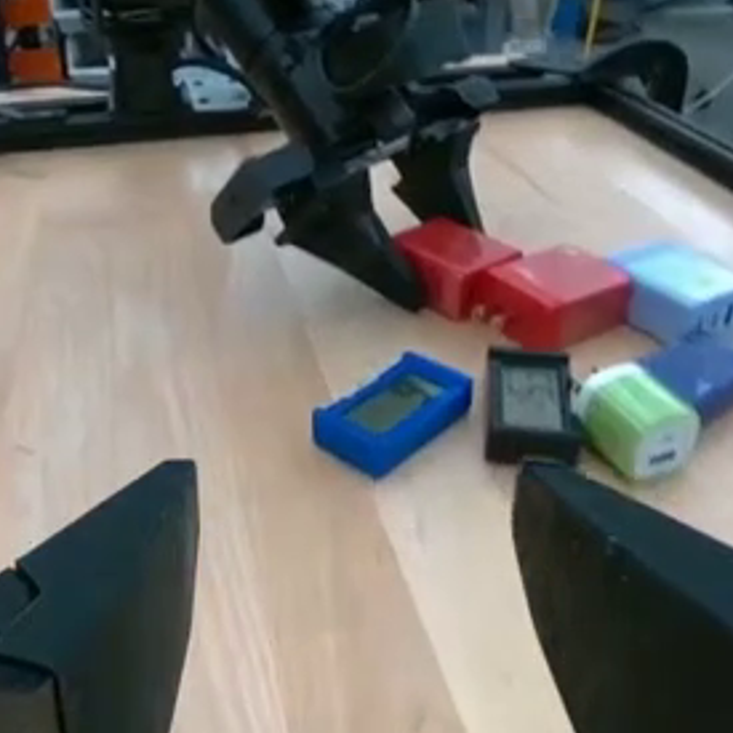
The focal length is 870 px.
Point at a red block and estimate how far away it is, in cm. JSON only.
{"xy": [553, 291], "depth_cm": 39.0}
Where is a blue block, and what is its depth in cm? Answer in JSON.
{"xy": [697, 299], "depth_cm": 37.9}
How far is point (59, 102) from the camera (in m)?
0.689
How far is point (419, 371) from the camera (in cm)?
36.2
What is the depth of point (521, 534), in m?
0.104
